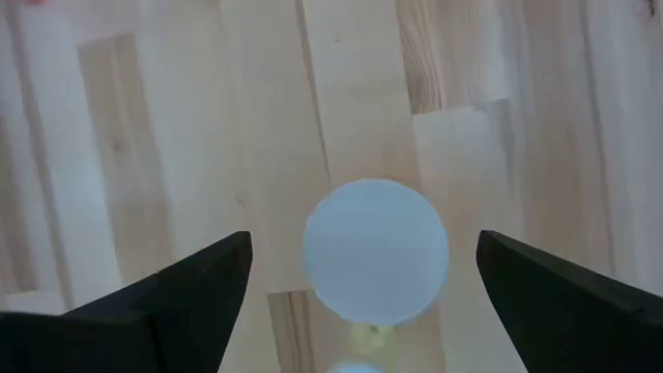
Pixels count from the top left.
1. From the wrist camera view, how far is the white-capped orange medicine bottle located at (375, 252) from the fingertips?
0.7 cm
